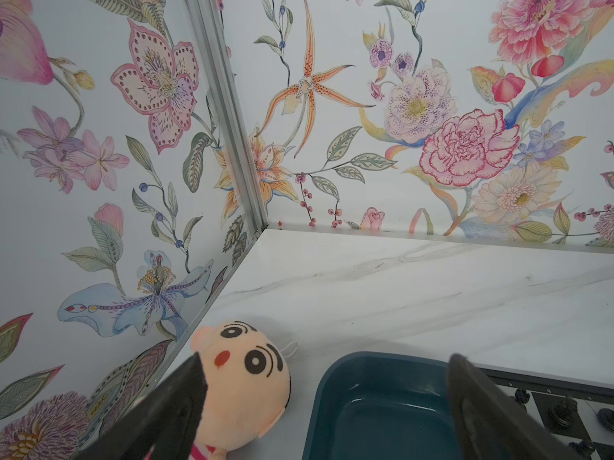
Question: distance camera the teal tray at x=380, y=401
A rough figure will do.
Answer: about 288 millimetres

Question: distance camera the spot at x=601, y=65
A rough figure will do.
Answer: about 337 millimetres

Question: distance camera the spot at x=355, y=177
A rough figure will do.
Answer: about 534 millimetres

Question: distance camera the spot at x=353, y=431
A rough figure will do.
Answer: about 273 millimetres

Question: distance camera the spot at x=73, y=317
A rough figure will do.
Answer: about 319 millimetres

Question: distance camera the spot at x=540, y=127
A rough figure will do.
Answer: about 396 millimetres

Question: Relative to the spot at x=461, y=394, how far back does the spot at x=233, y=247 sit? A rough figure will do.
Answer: about 515 millimetres

